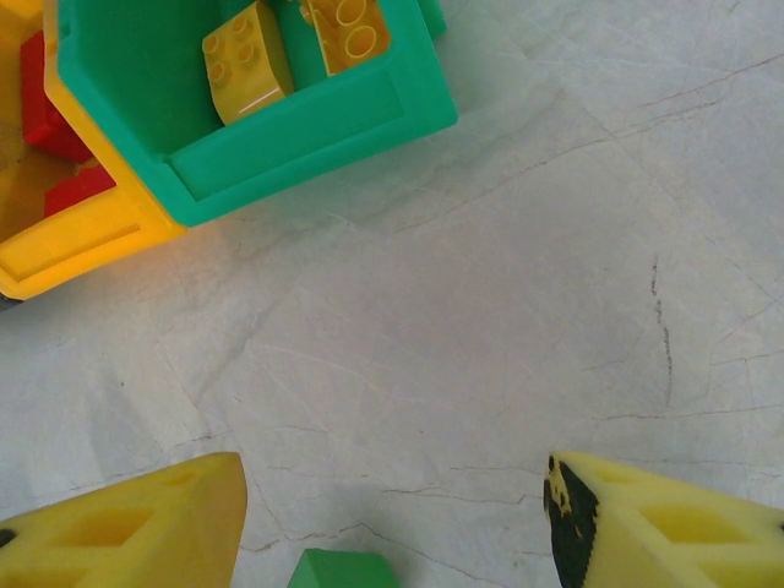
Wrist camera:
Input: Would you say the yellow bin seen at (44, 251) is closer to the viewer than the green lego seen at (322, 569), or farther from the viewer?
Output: Farther.
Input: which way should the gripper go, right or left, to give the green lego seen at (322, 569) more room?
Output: Right.
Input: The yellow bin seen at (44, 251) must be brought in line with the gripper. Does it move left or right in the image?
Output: Right.
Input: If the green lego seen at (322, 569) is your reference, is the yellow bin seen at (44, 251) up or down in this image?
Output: Up.
